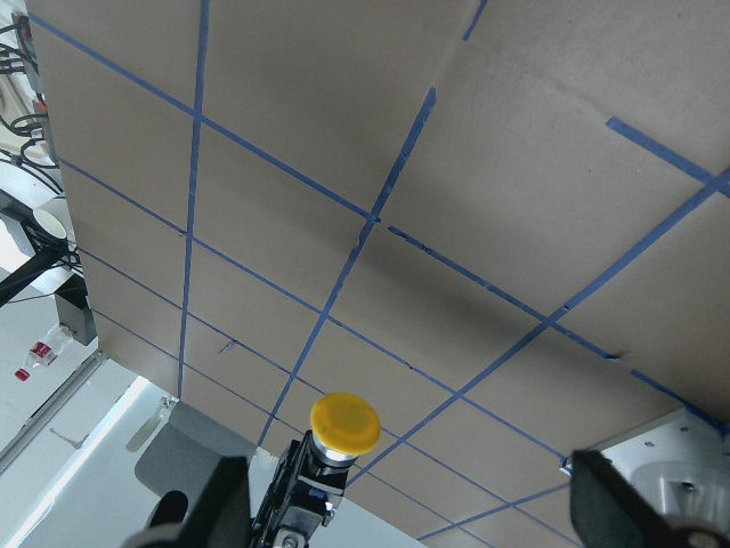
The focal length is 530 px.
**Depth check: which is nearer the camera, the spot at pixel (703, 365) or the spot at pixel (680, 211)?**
The spot at pixel (680, 211), by the look of it.

